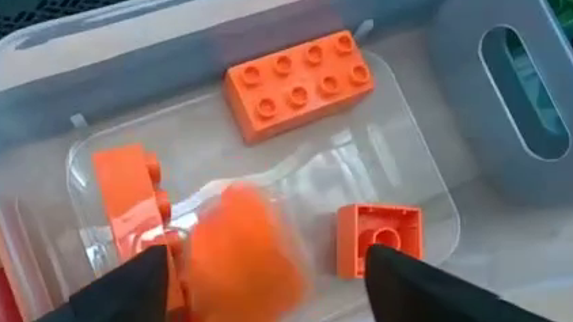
- Could you tell me whether the orange block at (298, 84) would fit into a gap 0.02 m wide?
- no
- Sanity check: how long is the orange block at (298, 84) really? A rough figure will do.
- Around 0.07 m, longest side.
